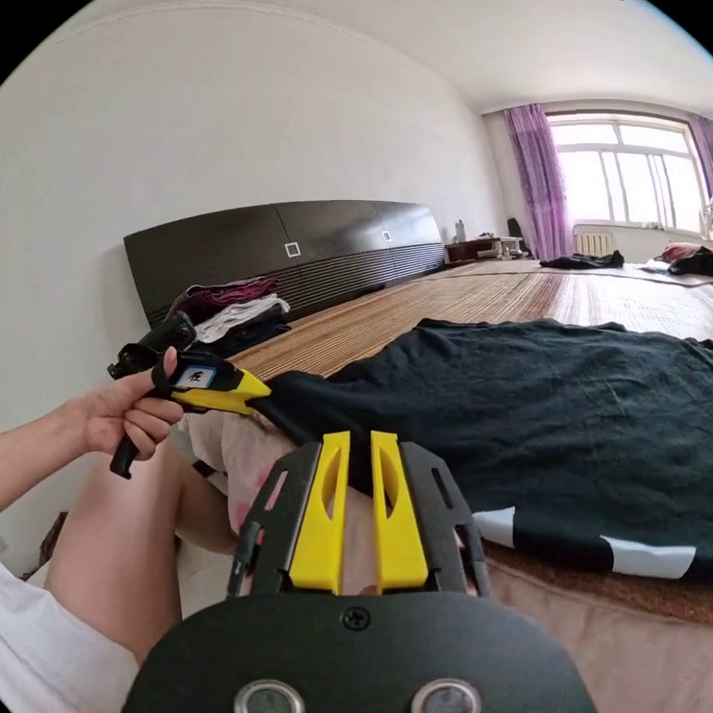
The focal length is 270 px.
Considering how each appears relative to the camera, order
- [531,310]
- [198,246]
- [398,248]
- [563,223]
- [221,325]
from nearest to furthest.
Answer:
1. [531,310]
2. [221,325]
3. [198,246]
4. [398,248]
5. [563,223]

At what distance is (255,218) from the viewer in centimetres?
184.0

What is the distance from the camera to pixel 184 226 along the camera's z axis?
4.977 ft

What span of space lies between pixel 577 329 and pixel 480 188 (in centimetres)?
525.9

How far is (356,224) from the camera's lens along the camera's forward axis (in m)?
2.47

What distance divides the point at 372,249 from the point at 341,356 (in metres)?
2.17

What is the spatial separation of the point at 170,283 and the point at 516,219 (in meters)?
6.16

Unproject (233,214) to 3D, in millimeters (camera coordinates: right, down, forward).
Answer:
(-872, -1042, 1736)

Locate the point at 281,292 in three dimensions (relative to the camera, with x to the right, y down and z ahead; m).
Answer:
(-0.547, -0.476, 1.948)

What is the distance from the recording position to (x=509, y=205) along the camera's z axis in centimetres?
488.1

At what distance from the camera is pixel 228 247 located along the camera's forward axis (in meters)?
1.71

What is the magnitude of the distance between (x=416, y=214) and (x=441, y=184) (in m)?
1.04

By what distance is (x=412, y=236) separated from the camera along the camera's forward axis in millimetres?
3033

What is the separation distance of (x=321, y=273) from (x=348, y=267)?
301 mm

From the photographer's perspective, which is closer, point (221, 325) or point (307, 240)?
point (221, 325)

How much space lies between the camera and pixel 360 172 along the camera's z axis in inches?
101.10

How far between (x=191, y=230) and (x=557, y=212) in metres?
6.00

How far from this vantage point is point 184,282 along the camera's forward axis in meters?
1.51

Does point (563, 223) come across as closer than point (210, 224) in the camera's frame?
No

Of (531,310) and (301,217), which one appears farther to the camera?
(301,217)

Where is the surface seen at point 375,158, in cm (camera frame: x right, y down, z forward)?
(19.4, -226.2, 268.9)

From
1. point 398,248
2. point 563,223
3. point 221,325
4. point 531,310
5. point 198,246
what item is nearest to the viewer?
point 531,310

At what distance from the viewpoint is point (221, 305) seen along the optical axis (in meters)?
1.11
